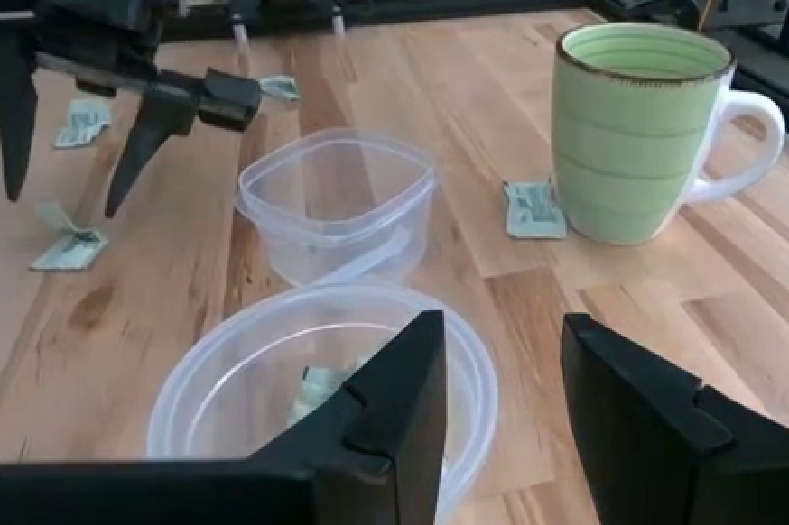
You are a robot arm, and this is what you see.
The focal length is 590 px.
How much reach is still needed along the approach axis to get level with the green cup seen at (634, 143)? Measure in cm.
18.2 cm.

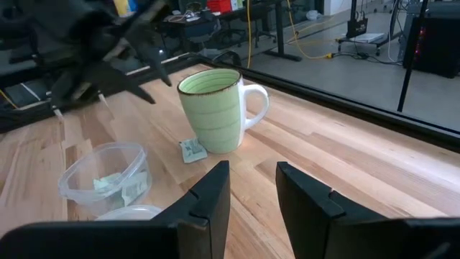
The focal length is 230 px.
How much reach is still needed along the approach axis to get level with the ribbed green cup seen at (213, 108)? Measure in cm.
18.3 cm.

